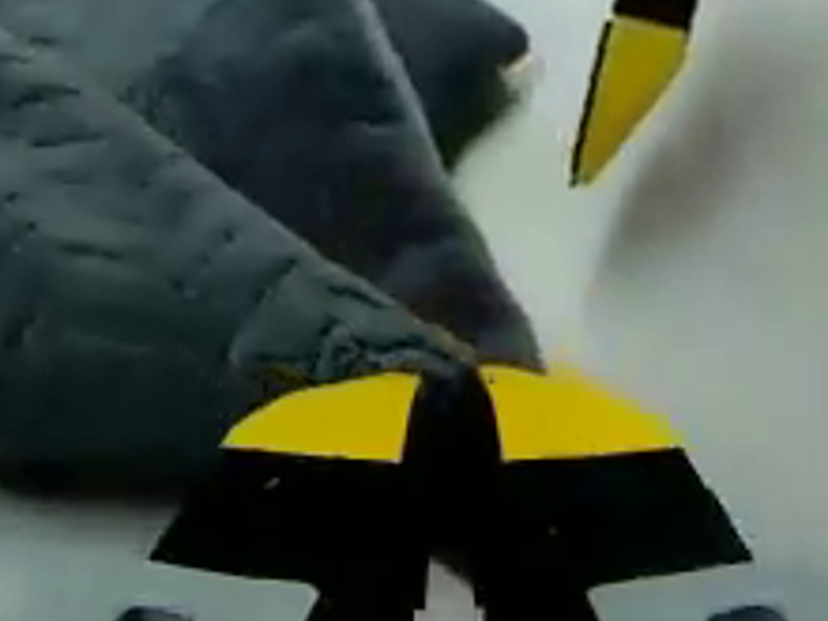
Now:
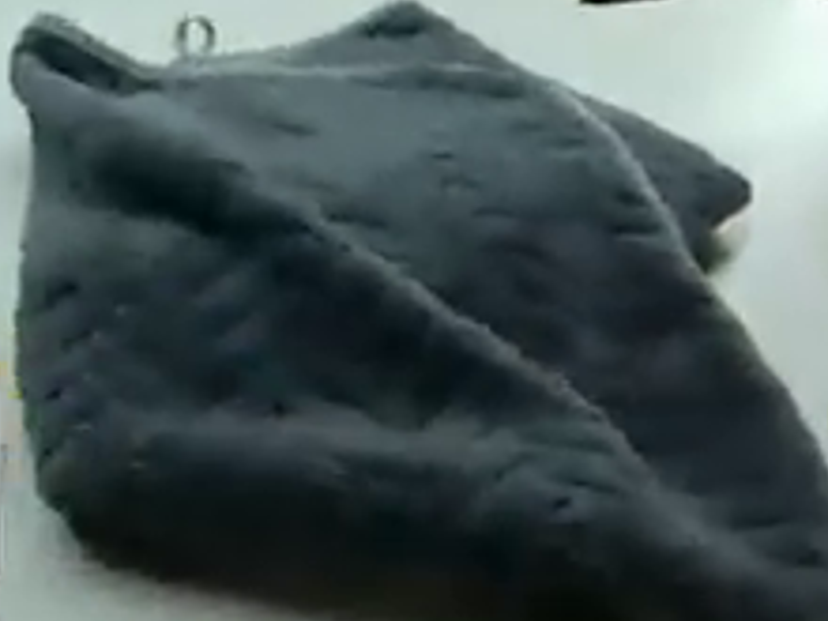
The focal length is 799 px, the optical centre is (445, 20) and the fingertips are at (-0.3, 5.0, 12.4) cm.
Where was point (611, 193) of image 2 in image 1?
[349, 74]
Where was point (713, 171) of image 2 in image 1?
[481, 18]
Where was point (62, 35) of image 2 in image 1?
out of view
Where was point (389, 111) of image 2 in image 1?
[154, 1]
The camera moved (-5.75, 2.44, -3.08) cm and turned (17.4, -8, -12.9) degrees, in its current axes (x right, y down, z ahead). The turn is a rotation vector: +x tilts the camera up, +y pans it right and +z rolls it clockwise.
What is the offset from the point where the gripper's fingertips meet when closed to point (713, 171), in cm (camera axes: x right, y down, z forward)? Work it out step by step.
Same point in image 1: (481, 18)
Lens distortion: too large to triangulate
Estimated depth ~ 30.8 cm
Right of the camera ~ 10.9 cm
Down from the camera ~ 6.1 cm
Offset = (right, down, depth) - fingertips = (10.9, 6.1, 30.8) - (-0.3, 5.0, 12.4) = (11.2, 1.1, 18.4) cm
Would the fingertips close on that exact spot? no
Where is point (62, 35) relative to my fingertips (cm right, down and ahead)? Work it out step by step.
Same point in image 1: out of view, so can't triangulate
Estimated depth ~ 32.9 cm
Right of the camera ~ -17.2 cm
Down from the camera ~ 0.7 cm
Offset = (right, down, depth) - fingertips = (-17.2, 0.7, 32.9) - (-0.3, 5.0, 12.4) = (-16.9, -4.3, 20.5) cm
Would the fingertips close on that exact spot? no
